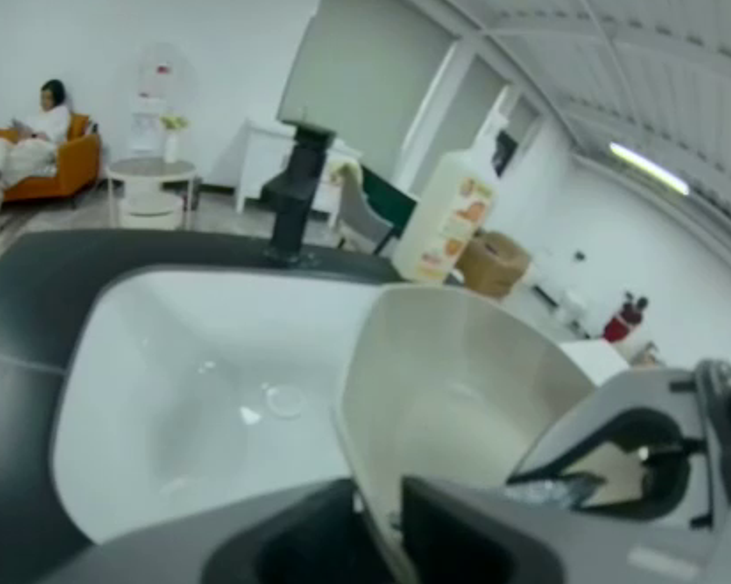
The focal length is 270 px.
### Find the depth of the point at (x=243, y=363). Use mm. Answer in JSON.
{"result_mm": 328}

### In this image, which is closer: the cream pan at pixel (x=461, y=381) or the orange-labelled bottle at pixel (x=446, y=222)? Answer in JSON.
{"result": "cream pan"}

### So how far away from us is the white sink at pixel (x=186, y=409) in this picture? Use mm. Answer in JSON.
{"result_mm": 257}

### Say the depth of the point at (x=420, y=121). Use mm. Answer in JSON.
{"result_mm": 2873}

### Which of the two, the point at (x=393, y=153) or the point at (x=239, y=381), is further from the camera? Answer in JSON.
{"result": "point at (x=393, y=153)"}

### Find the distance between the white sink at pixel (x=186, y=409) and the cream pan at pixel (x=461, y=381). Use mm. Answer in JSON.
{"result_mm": 315}

